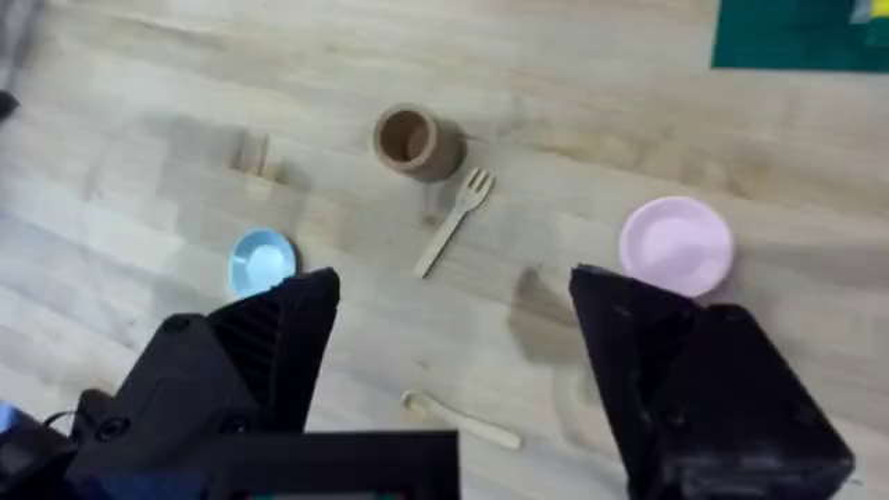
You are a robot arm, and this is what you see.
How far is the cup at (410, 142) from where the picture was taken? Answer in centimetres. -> Depth: 46.8 centimetres.
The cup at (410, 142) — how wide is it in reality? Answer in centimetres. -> 5.3 centimetres, roughly.
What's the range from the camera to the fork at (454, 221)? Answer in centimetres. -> Roughly 45.8 centimetres.
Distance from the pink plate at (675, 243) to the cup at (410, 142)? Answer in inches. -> Close to 9.6 inches.
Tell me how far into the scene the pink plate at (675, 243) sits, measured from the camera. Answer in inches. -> About 15.5 inches.
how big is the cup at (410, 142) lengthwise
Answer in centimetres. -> It comes to about 8.1 centimetres.
